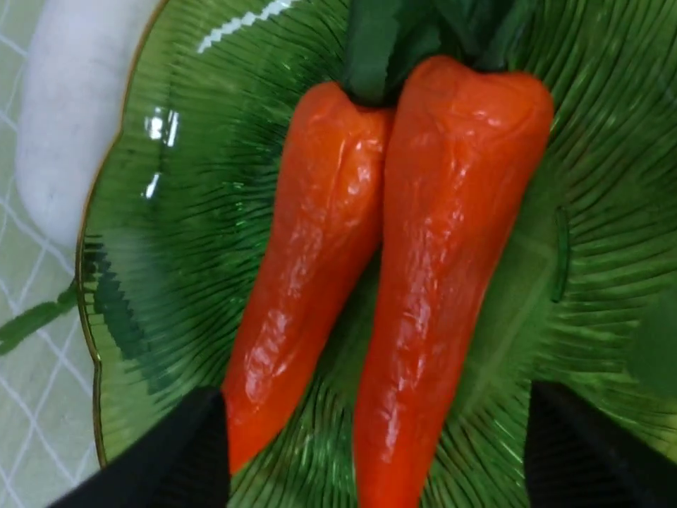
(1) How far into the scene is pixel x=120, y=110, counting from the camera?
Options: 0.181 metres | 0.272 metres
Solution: 0.272 metres
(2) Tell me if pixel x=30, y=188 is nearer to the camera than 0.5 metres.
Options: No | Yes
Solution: Yes
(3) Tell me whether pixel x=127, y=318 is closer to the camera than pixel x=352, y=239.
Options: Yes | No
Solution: No
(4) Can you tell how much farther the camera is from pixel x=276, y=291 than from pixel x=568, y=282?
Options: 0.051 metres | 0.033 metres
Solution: 0.033 metres
